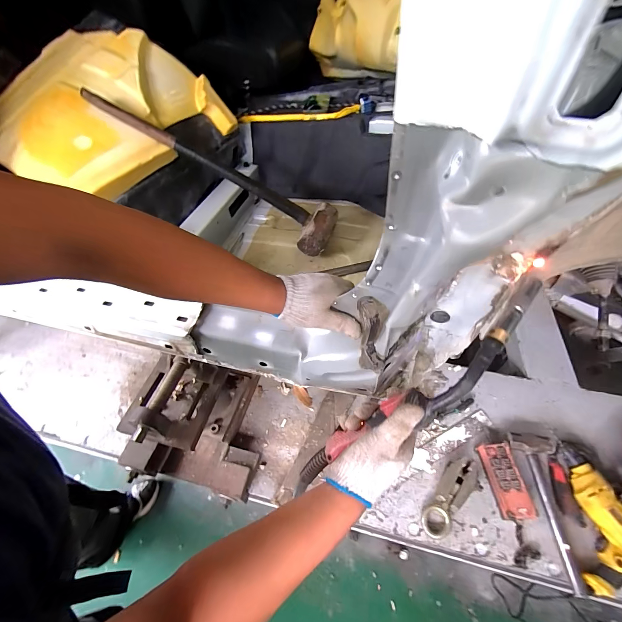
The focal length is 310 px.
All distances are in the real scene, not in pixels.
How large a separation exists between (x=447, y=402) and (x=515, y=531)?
0.595 m

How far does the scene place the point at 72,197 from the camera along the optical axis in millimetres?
278

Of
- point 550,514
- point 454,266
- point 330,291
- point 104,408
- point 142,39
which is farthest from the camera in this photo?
point 104,408

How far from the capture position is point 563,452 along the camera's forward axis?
2.515ft

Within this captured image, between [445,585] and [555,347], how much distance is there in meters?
0.873

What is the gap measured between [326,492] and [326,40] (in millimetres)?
1537

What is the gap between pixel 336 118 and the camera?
0.870 m

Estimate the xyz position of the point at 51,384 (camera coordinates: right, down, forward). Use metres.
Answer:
(-0.823, 0.232, 0.971)

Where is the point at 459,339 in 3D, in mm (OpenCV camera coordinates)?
(243, 46, 500)

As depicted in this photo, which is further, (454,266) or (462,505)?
(462,505)

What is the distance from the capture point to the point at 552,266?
0.612 m

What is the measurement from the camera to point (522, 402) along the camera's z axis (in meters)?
0.902

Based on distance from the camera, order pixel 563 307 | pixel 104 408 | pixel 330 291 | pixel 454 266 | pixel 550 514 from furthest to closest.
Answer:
pixel 563 307 > pixel 104 408 > pixel 550 514 > pixel 330 291 > pixel 454 266

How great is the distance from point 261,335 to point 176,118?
2.098 ft

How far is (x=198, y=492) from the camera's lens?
1233mm

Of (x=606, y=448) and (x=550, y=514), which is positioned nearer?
(x=550, y=514)

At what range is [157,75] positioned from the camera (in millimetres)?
771

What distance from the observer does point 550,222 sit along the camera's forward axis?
348 mm

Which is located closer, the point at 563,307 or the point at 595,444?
the point at 595,444

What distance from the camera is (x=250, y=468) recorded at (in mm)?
758

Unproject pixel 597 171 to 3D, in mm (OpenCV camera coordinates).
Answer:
(174, -85, 186)

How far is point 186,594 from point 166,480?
113.1 cm

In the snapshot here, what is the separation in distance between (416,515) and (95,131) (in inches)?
44.47
